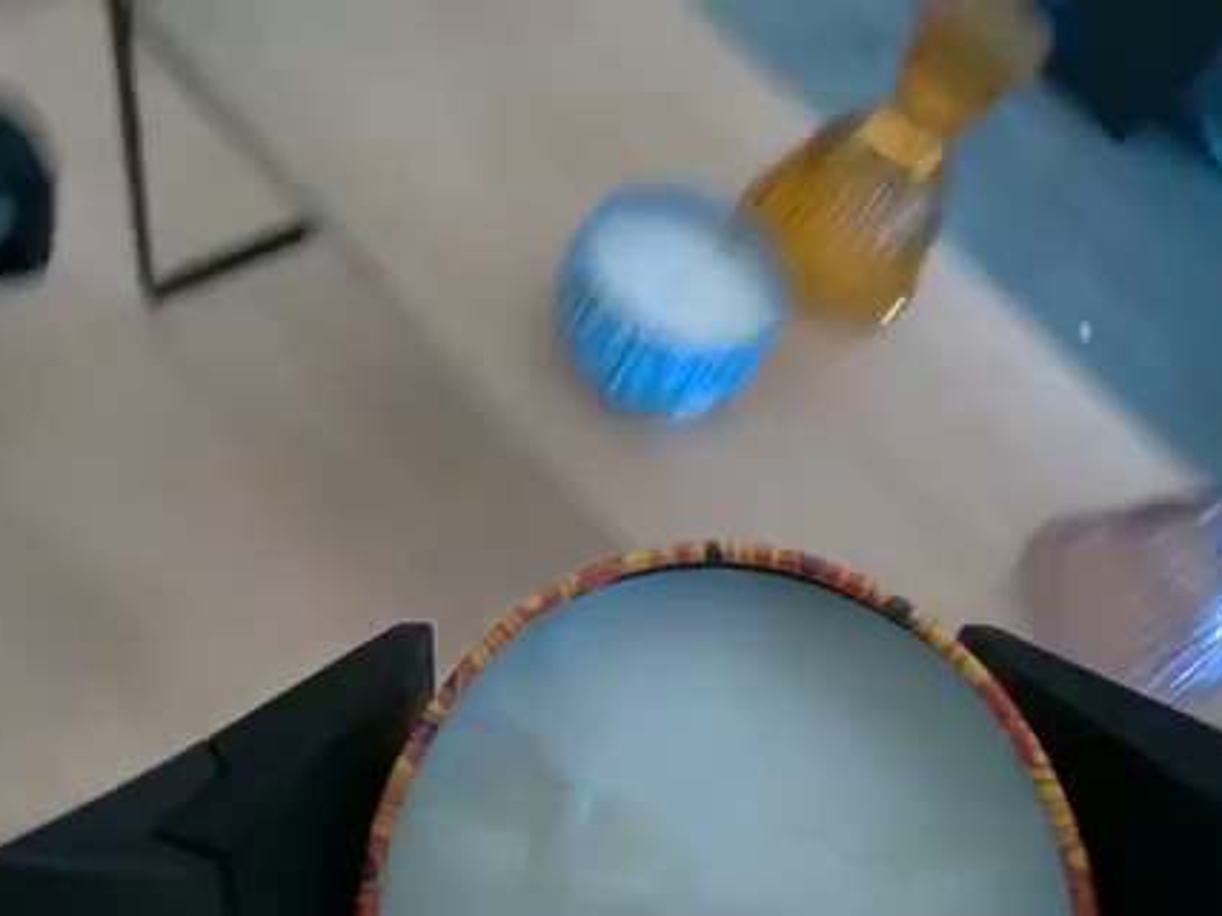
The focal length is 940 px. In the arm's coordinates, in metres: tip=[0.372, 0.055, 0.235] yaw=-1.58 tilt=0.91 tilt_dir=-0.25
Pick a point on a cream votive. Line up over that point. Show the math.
Cream votive: pixel (714, 771)
Where the gripper would land: (708, 671)
Gap right in the picture ≈ -0.009 m
Gap up in the picture ≈ -0.018 m
Picture right, in the arm's axes = (cos(yaw), sin(yaw)) = (cos(-1.58), sin(-1.58)) = (-0.009, -1.000)
Picture up, in the arm's axes = (-sin(yaw), cos(yaw)) = (1.000, -0.009)
Move = gap right × picture right + gap up × picture up = -0.009 × (-0.009, -1.000) + (-0.018) × (1.000, -0.009) = (-0.018, 0.009) m
Target = tip + move = (0.372, 0.055) + (-0.018, 0.009) = (0.354, 0.064) m
Distance to move = √((-0.018)² + 0.009²) = 0.02012 m
Lined up before the move (within 0.02 m)? 0.02012 ≥ 0.02, so no
